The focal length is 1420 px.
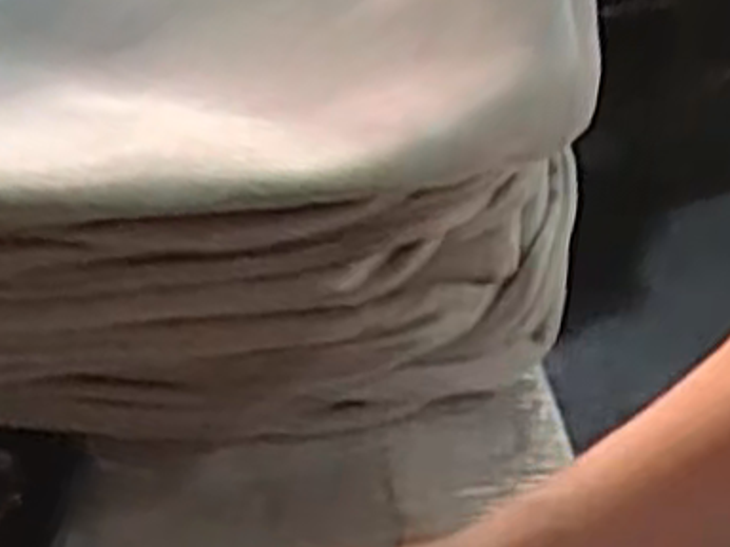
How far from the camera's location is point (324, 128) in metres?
0.650

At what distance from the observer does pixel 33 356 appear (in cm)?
68.5

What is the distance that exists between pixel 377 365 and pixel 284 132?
15.7 cm

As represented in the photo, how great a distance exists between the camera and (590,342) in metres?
1.654

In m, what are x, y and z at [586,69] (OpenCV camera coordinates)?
(0.107, -0.099, 0.679)

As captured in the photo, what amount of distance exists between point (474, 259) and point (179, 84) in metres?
0.168

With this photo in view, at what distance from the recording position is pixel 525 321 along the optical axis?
0.775 m

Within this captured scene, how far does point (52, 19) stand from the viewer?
0.769 meters

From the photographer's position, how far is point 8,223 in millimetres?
631

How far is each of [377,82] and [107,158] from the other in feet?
0.429

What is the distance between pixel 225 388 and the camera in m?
0.744

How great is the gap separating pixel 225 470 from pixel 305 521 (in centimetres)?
5.0

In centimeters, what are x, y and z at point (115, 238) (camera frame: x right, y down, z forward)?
(-11.4, -1.6, 64.6)

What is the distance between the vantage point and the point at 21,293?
2.143 feet

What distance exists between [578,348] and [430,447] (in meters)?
0.909

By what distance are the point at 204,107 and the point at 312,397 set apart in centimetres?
17.4

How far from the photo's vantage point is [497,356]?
763 millimetres

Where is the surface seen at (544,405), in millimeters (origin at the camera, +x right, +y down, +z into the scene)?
(100, 73, 798)
